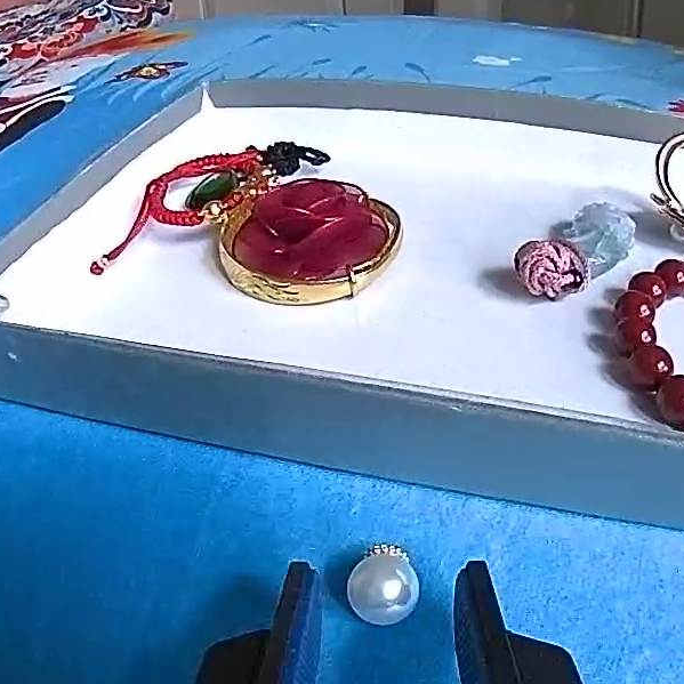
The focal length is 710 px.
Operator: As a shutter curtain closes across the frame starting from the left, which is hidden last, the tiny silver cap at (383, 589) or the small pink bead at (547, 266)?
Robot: The small pink bead
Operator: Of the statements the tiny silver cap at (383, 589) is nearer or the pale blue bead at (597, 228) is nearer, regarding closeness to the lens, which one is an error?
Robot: The pale blue bead is nearer
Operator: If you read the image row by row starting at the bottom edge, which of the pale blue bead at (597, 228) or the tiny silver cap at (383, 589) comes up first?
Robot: The tiny silver cap
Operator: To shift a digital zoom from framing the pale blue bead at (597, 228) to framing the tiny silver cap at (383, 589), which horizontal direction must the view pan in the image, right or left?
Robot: Left
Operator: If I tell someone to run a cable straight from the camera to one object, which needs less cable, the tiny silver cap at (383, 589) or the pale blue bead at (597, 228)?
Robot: The tiny silver cap
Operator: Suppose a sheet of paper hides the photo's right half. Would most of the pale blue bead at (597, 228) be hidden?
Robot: Yes
